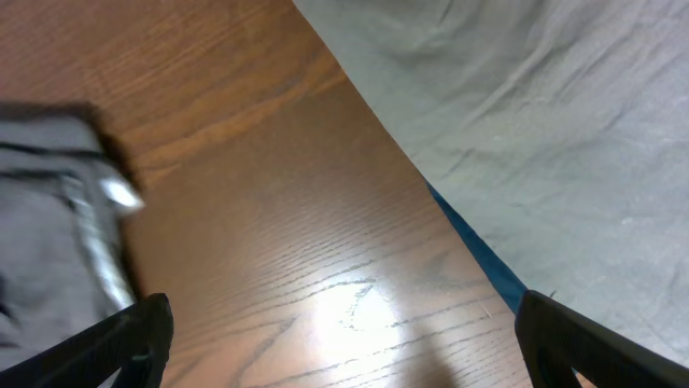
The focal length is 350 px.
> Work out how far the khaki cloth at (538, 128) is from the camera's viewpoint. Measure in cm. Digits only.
29.6
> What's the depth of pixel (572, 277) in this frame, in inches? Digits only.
12.5
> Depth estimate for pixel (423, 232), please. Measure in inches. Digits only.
12.7
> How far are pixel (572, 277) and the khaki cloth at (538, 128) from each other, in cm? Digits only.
14.0
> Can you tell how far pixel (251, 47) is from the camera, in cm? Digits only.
30.7
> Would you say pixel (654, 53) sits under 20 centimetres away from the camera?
No
